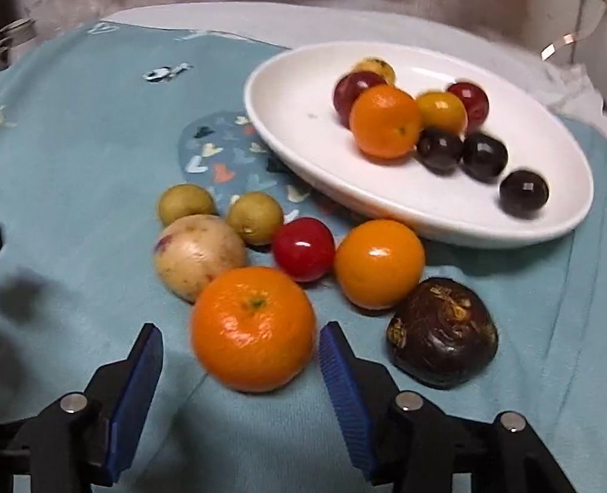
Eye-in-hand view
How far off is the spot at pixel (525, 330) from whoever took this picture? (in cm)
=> 15.4 cm
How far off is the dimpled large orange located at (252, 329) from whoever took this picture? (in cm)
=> 11.5 cm
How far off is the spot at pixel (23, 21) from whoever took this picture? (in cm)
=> 64.1 cm
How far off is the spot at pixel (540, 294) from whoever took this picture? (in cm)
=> 16.7 cm
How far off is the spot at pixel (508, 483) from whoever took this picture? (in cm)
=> 5.3 cm
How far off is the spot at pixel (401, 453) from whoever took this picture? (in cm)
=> 6.7 cm
